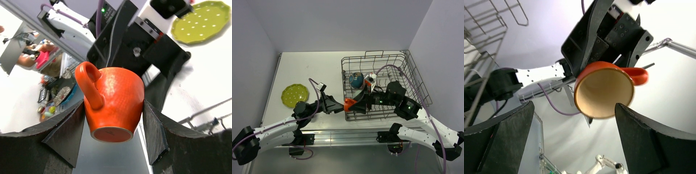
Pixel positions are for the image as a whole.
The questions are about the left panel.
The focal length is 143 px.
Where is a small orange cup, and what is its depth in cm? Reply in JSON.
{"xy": [116, 98], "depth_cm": 11.9}
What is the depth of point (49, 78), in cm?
259.2
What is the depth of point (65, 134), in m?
0.092
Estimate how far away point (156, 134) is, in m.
0.088
